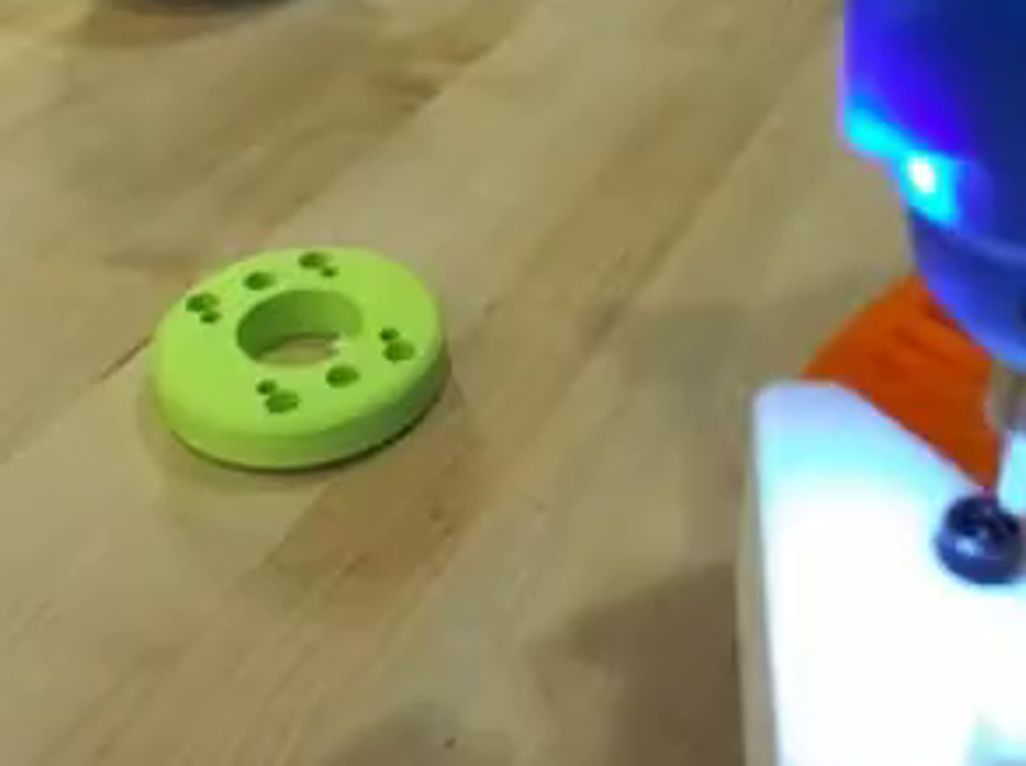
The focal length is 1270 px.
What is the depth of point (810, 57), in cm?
60.7
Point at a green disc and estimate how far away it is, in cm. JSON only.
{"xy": [295, 344], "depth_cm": 41.7}
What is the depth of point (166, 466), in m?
0.377
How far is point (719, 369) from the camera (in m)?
0.425
